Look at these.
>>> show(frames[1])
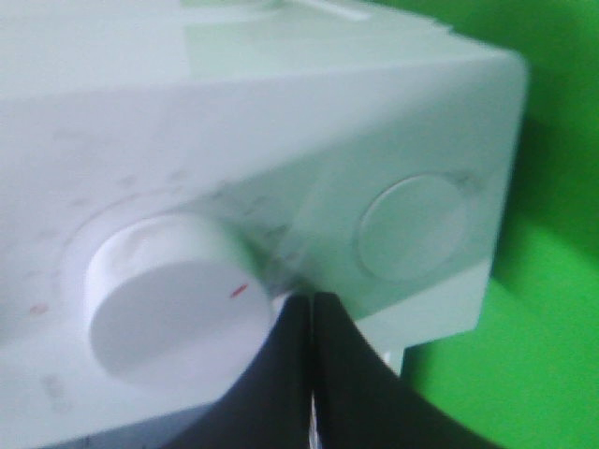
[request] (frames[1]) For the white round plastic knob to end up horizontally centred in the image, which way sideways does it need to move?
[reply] right
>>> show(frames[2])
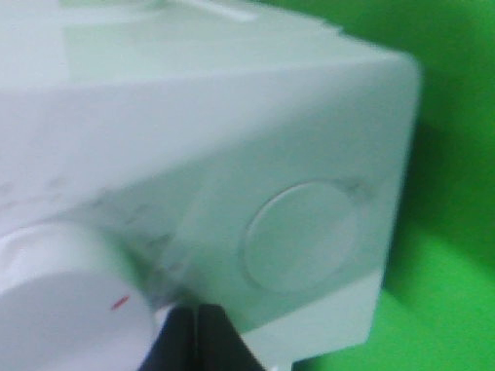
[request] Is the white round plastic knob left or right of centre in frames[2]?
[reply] left
